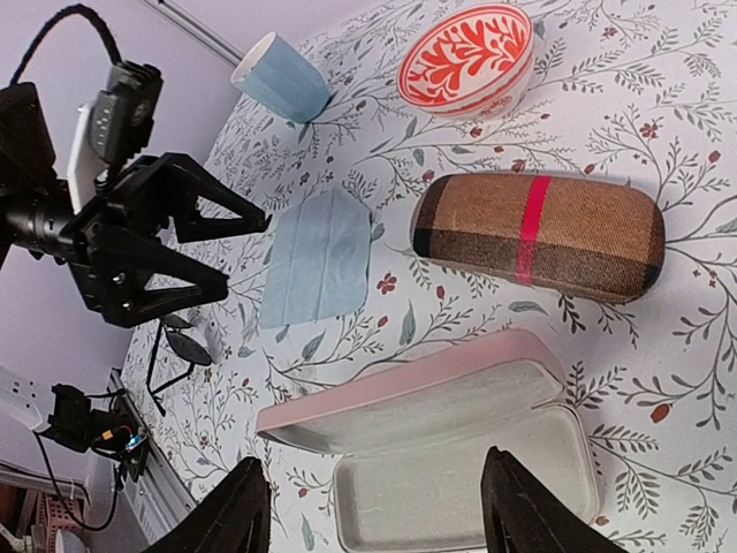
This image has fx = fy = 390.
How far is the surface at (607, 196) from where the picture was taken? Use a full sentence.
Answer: From where the picture was taken, the surface at (607, 196) is about 6.7in away.
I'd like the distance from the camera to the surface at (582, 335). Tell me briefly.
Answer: The surface at (582, 335) sits 7.5in from the camera.
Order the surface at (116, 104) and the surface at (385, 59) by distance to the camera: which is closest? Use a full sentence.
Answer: When the surface at (116, 104) and the surface at (385, 59) are compared by distance to the camera, the closer is the surface at (116, 104).
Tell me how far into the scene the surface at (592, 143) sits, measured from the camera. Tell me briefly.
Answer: The surface at (592, 143) sits 8.8in from the camera.
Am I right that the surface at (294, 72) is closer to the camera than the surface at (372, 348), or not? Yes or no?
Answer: No.
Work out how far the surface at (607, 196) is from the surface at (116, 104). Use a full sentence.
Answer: In the real scene, the surface at (607, 196) and the surface at (116, 104) are separated by 9.6in, point to point.
